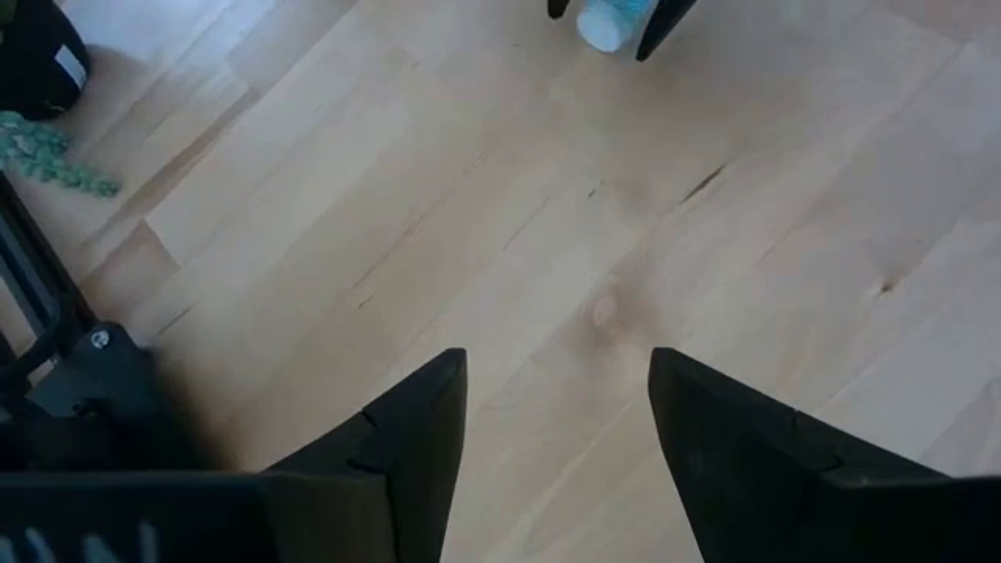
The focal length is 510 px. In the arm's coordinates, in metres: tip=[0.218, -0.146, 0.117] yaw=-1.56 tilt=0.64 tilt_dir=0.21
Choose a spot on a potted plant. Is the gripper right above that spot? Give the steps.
Potted plant: at (43, 52)
Going straight down, the gripper lands at: (569, 404)
Offset right in the picture ≈ -0.323 m
Offset up in the picture ≈ 0.218 m
Picture right, in the arm's axes = (cos(yaw), sin(yaw)) = (cos(-1.56), sin(-1.56)) = (0.011, -1.000)
Picture up, in the arm's axes = (-sin(yaw), cos(yaw)) = (1.000, 0.011)
Move = offset right * picture right + offset up * picture up = -0.323 * (0.011, -1.000) + 0.218 * (1.000, 0.011) = (0.214, 0.325) m
Goal = tip + move = (0.218, -0.146) + (0.214, 0.325) = (0.432, 0.179) m
Length of the move = sqrt(0.214^2 + 0.325^2) = 0.389 m
Lined up (within 0.02 m)? 0.389 >= 0.02, so no
